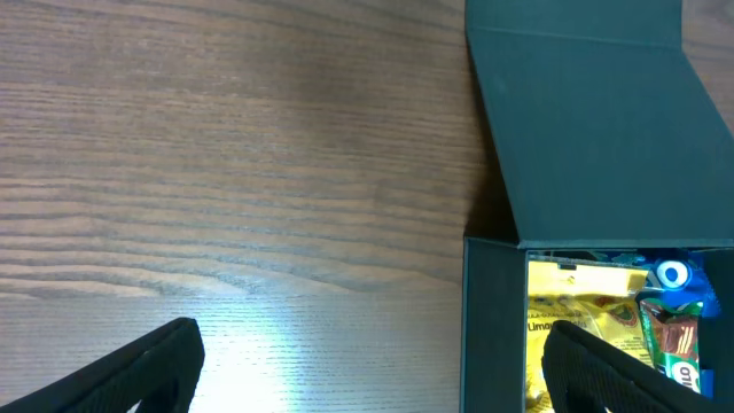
**Question:** What's the approach distance from the fingertips to the lid at (613, 138)?
**Answer:** Approx. 18.5 cm.

**Question:** Lateral offset, tool tip to the green packet at (669, 325)?
**Answer:** Right: 19.3 cm.

**Question:** What's the approach-axis offset to the green packet at (669, 325) from the fingertips?
**Answer:** Approx. 10.9 cm.

